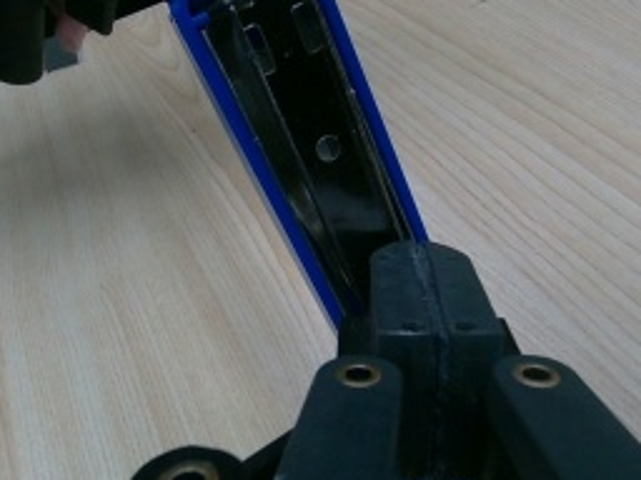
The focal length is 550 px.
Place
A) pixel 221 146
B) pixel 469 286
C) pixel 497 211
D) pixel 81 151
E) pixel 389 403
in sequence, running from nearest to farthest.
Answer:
1. pixel 389 403
2. pixel 469 286
3. pixel 497 211
4. pixel 221 146
5. pixel 81 151

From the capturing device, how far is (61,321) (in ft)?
0.71

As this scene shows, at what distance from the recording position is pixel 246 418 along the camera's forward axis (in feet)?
0.57

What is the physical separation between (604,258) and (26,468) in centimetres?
20.3

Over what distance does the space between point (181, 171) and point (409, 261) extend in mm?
190

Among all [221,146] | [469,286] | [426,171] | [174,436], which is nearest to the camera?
[469,286]

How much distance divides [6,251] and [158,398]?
0.391ft

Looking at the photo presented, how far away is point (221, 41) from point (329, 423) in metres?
0.07

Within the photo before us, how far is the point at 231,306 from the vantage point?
0.670 ft

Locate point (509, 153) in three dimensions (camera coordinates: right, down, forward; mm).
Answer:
(80, -37, 225)

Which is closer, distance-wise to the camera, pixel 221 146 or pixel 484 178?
pixel 484 178

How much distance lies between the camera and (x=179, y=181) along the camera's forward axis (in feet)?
0.85

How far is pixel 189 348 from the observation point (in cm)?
19.5

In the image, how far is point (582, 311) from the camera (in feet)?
0.56

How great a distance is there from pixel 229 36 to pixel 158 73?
0.857 feet

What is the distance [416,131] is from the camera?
0.813ft

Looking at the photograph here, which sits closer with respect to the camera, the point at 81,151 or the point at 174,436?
the point at 174,436

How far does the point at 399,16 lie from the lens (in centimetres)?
32.0

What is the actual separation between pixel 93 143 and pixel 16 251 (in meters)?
0.07

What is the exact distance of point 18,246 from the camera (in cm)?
25.3

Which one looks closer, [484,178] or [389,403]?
[389,403]

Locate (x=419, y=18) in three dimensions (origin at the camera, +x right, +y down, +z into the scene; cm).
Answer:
(5.8, -12.8, 31.3)

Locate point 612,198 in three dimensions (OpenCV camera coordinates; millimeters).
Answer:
(111, -16, 197)
